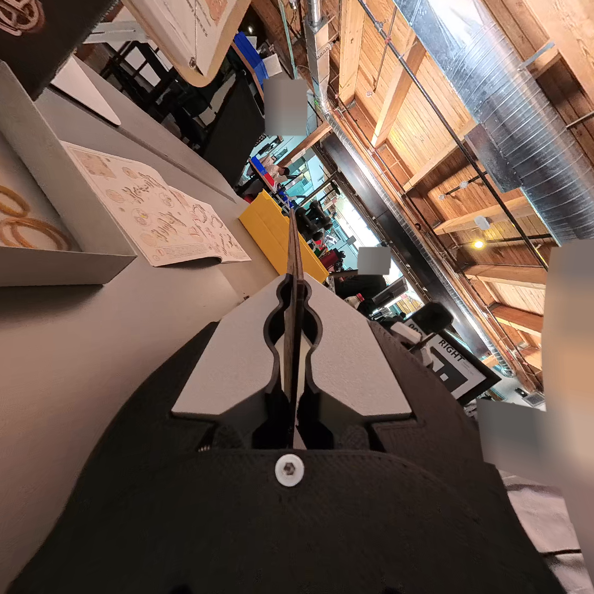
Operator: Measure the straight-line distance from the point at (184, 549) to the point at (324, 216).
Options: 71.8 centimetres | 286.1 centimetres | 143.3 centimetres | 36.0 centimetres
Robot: 143.3 centimetres
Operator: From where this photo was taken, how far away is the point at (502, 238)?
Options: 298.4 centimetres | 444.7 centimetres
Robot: 444.7 centimetres
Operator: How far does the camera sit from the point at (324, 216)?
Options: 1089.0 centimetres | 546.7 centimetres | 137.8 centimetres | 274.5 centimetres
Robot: 137.8 centimetres
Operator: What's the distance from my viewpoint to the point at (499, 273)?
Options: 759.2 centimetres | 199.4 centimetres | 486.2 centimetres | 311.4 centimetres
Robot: 486.2 centimetres
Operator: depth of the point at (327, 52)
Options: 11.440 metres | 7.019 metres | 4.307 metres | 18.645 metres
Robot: 4.307 metres
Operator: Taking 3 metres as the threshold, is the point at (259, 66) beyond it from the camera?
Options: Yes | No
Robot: No
